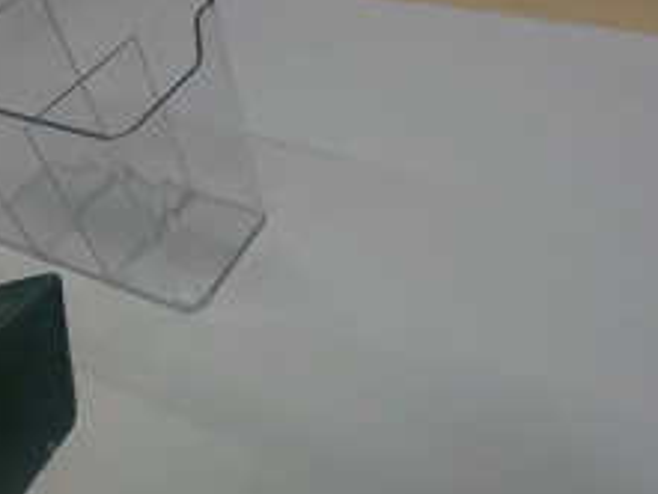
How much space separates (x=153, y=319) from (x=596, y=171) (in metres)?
0.20

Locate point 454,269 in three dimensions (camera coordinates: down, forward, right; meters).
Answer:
(0.009, 0.252, 0.049)

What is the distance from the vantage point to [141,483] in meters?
0.21

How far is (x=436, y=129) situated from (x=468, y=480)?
0.559 feet

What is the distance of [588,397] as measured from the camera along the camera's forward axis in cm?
21.0

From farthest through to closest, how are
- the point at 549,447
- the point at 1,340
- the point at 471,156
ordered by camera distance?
the point at 471,156 > the point at 549,447 > the point at 1,340

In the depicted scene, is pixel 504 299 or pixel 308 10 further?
pixel 308 10

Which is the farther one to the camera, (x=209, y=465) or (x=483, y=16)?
(x=483, y=16)

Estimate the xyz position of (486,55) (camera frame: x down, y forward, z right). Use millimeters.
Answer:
(-102, 346, 84)

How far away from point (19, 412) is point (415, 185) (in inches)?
9.00

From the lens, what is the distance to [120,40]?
9.53 inches

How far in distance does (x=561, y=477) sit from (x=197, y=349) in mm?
131

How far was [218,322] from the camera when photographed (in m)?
0.25

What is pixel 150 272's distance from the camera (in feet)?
0.82

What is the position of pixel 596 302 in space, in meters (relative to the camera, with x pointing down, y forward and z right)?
(0.020, 0.234, 0.097)

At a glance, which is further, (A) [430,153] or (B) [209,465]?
(A) [430,153]

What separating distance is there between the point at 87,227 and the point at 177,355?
0.06m

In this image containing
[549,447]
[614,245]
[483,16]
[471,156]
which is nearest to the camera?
[549,447]

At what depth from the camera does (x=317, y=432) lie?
213mm

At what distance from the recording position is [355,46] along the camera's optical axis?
367 mm

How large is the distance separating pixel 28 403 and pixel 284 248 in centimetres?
19.5

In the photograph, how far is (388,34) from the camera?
0.37 meters

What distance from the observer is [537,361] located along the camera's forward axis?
0.22 metres
